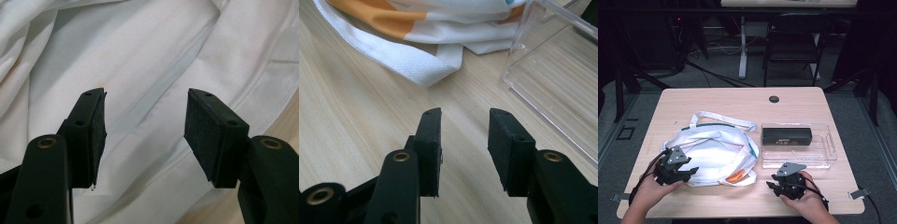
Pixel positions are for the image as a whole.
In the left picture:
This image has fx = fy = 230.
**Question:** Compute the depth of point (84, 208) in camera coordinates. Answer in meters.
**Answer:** 0.131

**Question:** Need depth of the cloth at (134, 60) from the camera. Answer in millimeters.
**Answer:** 202

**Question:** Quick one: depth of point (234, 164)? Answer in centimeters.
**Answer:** 8.4

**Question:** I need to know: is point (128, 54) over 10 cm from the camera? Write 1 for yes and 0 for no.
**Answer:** 1

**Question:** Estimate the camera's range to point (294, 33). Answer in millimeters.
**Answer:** 145

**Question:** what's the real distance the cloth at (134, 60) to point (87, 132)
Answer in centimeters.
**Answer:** 13.5

